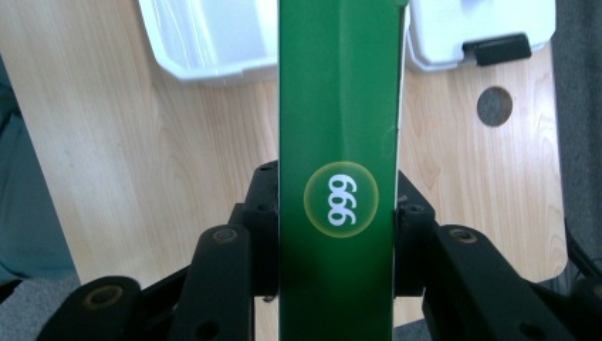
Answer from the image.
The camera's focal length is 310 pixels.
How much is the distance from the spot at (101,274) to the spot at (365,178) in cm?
The spot at (101,274) and the spot at (365,178) are 36.5cm apart.
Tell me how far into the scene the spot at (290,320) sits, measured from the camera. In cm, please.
From the lens, the spot at (290,320) is about 8.0cm away.
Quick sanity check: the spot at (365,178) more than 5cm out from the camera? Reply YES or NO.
YES
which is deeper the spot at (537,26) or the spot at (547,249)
Given the spot at (537,26) and the spot at (547,249), the farther one from the lens is the spot at (547,249).
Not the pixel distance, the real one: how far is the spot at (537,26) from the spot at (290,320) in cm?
Straight-line distance, the spot at (537,26) to the spot at (290,320): 42.0cm.
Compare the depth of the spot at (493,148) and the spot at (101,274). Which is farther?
Between the spot at (493,148) and the spot at (101,274), the more distant from the lens is the spot at (493,148).
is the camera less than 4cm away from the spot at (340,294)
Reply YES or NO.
NO
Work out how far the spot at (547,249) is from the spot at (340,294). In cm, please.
The spot at (340,294) lies at a distance from the spot at (547,249) of about 47.6cm.
